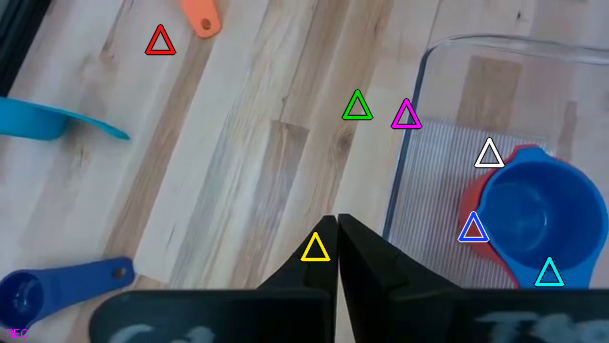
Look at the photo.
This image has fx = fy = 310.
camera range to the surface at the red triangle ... 13.7 inches
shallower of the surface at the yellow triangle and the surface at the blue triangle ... the surface at the yellow triangle
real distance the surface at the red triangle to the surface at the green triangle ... 9.3 inches
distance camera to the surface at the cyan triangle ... 8.0 inches
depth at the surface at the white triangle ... 11.0 inches
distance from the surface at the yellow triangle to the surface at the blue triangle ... 7.5 inches
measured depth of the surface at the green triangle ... 12.0 inches
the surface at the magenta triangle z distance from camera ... 11.7 inches
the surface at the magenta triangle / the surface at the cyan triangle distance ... 6.6 inches
